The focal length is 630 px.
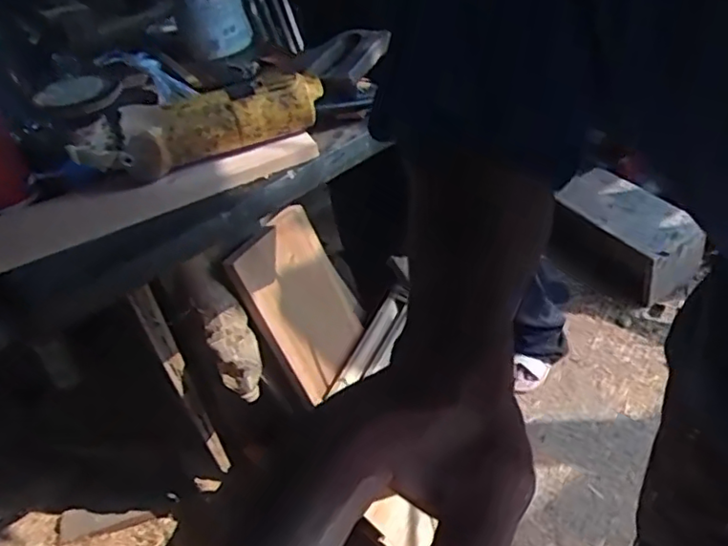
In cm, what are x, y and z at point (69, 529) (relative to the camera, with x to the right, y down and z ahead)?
(-64.2, 55.9, 136.9)

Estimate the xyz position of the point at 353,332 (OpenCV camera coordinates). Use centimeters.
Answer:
(-2.0, 10.7, 112.5)

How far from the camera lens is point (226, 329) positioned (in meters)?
0.948

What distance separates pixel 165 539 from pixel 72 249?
890mm

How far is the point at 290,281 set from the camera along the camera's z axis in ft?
3.281

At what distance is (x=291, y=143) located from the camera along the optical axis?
2.295 feet

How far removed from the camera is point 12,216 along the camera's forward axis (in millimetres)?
698

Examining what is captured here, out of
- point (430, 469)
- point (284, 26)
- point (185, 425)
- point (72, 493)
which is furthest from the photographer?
point (185, 425)

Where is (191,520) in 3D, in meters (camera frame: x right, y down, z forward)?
(-0.350, 0.503, 1.275)

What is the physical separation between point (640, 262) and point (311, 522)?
152.1 cm

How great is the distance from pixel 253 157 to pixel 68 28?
247 millimetres

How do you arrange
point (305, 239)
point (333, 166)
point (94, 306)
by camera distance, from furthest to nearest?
1. point (305, 239)
2. point (333, 166)
3. point (94, 306)

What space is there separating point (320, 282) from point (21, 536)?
0.936 metres

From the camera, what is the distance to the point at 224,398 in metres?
1.125

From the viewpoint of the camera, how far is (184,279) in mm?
912

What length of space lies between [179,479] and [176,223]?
133.4 centimetres

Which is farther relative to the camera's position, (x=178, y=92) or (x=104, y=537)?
(x=104, y=537)

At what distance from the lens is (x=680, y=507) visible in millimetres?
559

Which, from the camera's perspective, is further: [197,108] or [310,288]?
[310,288]

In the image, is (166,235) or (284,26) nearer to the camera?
(166,235)

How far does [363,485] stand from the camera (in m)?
0.179

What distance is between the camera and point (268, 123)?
2.225 feet

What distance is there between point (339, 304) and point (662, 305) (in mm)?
926
